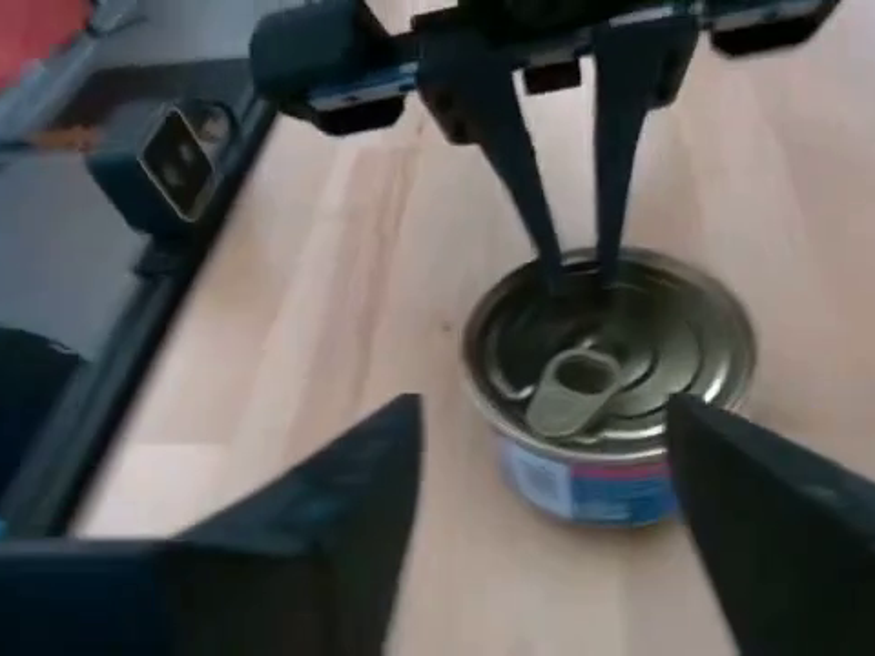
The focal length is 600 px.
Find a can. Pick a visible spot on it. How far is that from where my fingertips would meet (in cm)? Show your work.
Where the fingertips would meet: at (545, 431), depth ≈ 10.9 cm
Can: at (582, 352), depth ≈ 19.2 cm
Ahead = object depth − fingertip depth = 19.2 − 10.9 = 8.3 cm
Right of the fingertips ≈ 2.0 cm
Down from the fingertips ≈ -1.1 cm
Straight-line distance = √(ahead² + right² + down²) = √(8.3² + 2.0² + (-1.1)²) = 8.6 cm
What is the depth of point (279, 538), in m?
0.06
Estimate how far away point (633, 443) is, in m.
0.17
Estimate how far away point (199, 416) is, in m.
0.24
